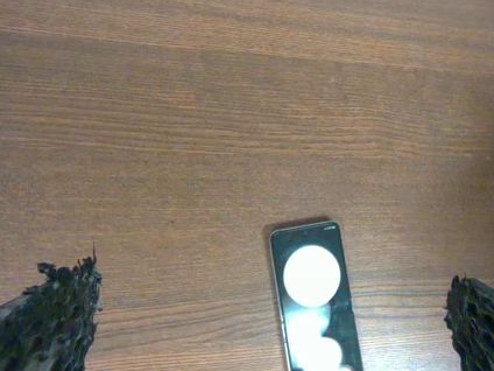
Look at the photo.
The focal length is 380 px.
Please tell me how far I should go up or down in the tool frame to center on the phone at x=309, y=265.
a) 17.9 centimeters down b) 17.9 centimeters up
a) 17.9 centimeters down
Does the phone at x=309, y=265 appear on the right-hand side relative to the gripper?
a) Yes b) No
a) Yes
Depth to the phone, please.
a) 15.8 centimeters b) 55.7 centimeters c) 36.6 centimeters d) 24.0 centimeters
c) 36.6 centimeters
